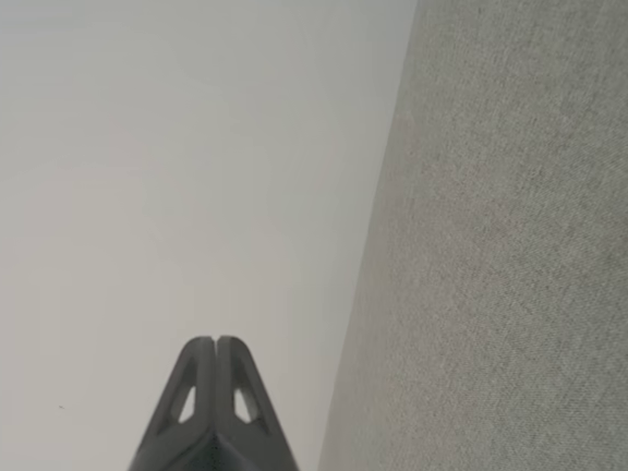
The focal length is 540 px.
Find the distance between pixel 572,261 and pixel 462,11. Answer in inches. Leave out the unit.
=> 5.6
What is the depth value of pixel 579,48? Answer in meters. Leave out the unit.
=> 0.193
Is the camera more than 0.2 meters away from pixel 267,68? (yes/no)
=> Yes.
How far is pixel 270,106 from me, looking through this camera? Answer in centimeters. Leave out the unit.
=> 53.5
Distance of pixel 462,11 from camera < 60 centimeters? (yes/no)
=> Yes.
